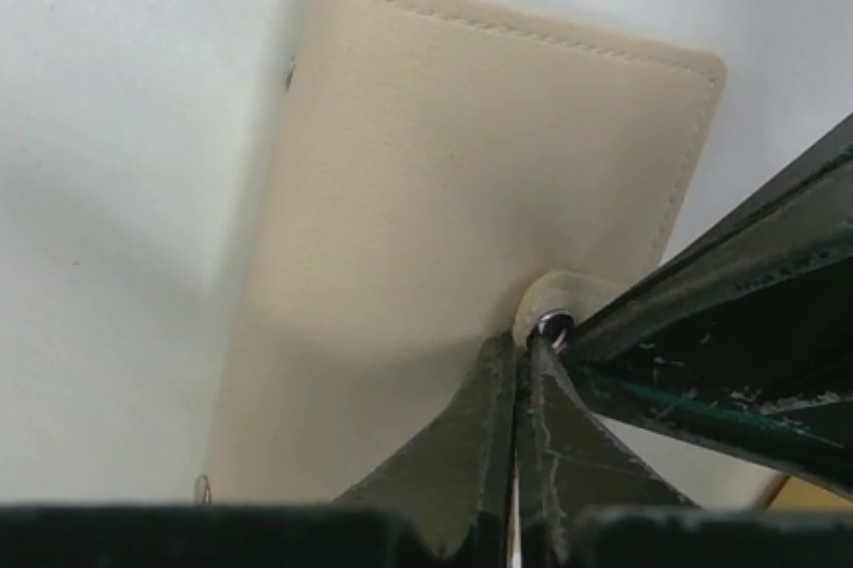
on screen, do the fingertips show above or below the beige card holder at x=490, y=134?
Below
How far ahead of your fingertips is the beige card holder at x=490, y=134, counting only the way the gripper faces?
26 millimeters
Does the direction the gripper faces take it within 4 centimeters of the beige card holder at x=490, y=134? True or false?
True
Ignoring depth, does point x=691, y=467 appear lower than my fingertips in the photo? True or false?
True
